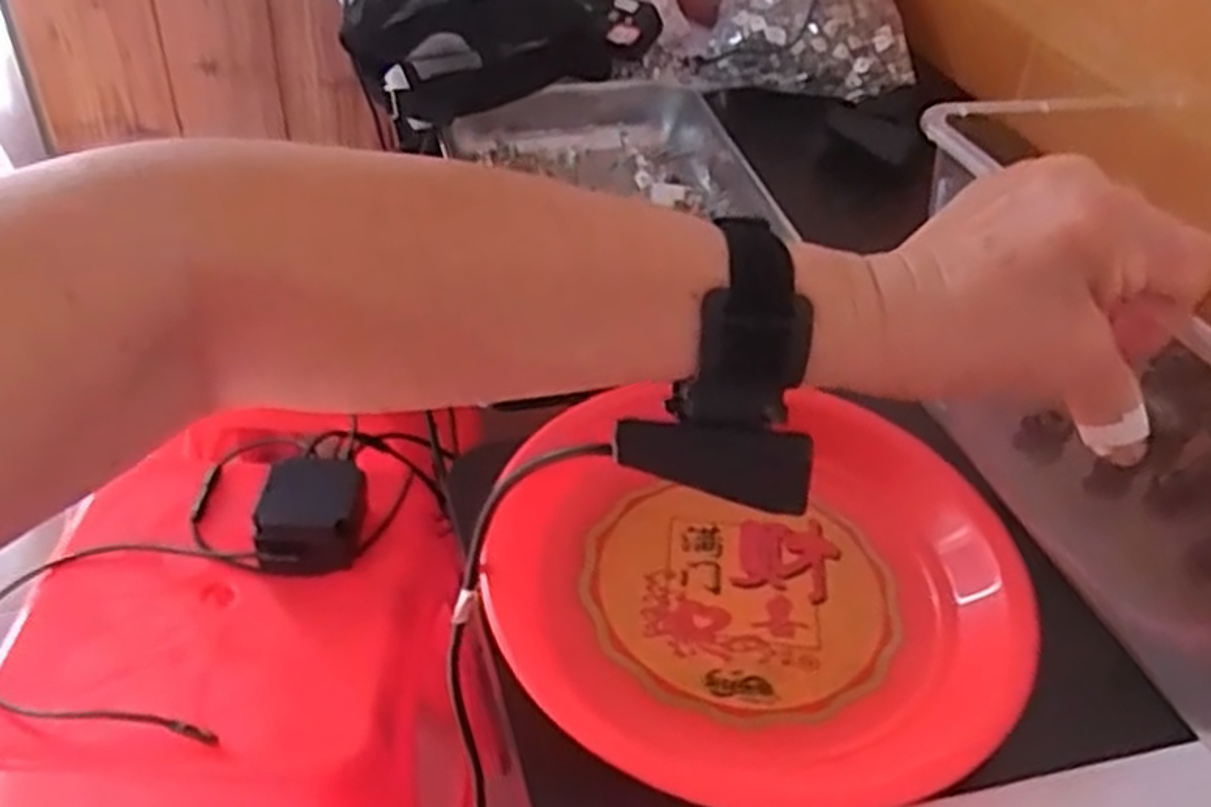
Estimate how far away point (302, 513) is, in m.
0.761
